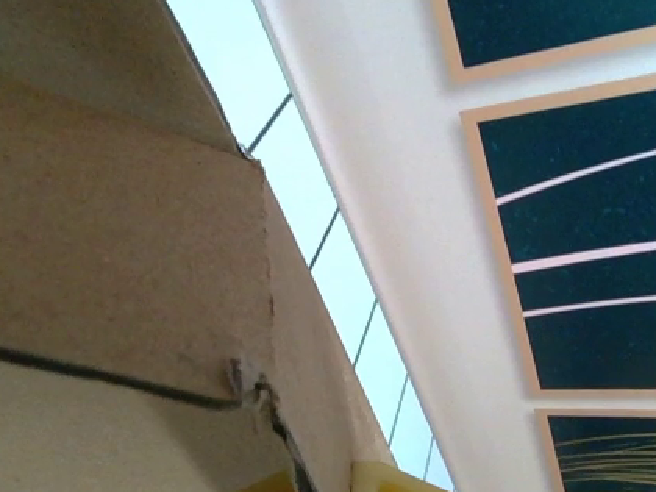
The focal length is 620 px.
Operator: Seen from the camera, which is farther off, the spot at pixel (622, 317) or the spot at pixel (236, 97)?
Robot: The spot at pixel (622, 317).
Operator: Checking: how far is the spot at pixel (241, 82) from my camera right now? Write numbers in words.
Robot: Thirty-eight centimetres.
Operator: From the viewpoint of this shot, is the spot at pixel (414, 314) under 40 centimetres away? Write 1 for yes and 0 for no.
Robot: 0
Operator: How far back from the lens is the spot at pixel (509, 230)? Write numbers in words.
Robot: Fifty-one centimetres.
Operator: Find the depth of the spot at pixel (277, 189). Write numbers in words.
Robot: Forty-one centimetres.
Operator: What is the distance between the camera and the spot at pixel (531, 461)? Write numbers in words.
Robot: Seventy centimetres.
